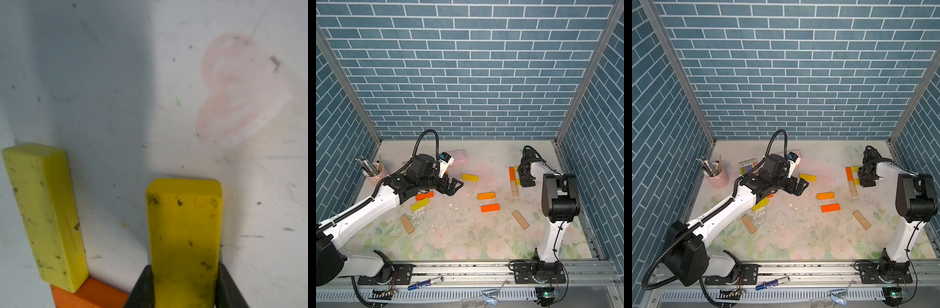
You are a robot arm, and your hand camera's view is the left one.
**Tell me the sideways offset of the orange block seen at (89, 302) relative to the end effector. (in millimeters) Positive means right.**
-59

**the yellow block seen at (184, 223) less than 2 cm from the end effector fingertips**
no

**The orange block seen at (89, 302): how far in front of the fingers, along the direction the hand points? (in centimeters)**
0.5

